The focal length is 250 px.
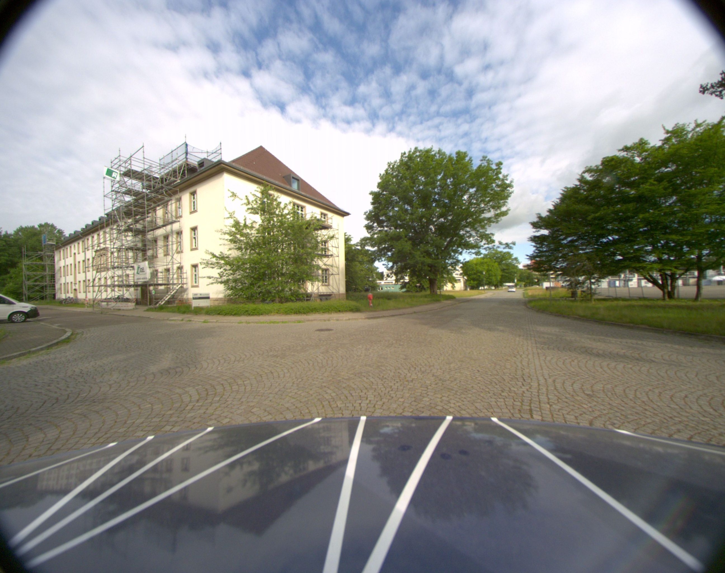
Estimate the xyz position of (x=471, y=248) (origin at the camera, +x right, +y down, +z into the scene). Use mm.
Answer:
(13168, -5007, 31242)

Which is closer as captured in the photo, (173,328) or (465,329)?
(465,329)

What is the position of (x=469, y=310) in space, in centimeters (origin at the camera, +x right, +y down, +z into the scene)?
(759, 151, 1826)

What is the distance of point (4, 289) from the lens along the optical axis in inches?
2304

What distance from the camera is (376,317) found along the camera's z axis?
15.8 meters

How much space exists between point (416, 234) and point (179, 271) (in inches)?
1059

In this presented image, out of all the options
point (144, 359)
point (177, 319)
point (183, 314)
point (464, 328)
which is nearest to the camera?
point (144, 359)

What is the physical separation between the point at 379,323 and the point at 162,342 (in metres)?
9.21

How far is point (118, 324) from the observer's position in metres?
14.7

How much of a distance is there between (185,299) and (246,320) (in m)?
14.9

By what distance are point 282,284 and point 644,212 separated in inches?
960

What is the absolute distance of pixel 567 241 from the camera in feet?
73.4

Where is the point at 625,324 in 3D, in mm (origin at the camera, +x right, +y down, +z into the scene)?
(10480, 1403, 10193)

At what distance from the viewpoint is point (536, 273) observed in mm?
22479

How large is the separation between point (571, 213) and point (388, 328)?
18.4 meters

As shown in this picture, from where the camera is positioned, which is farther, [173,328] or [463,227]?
[463,227]

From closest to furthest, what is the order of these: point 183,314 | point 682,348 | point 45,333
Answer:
point 682,348 → point 45,333 → point 183,314

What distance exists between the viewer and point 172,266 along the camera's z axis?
26120mm

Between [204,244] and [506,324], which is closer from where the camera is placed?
[506,324]

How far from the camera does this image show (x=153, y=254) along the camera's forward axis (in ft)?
94.9

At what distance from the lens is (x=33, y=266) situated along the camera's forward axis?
2378 inches

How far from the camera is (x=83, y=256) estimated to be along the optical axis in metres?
45.0

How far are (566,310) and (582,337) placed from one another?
7.12m
